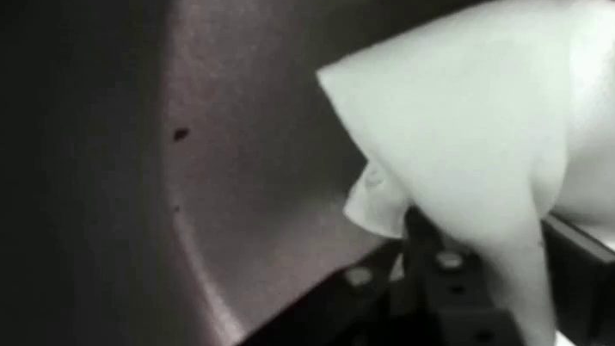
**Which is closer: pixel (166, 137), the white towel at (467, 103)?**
The white towel at (467, 103) is in front.

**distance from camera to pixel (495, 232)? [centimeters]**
Looks like 14 cm.

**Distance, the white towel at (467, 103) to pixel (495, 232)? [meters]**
Roughly 0.03 m in a straight line.

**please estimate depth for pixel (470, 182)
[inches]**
I'd say 6 in.

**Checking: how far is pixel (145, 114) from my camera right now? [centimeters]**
I'd say 17 cm.

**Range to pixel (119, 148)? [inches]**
Looks like 7 in.

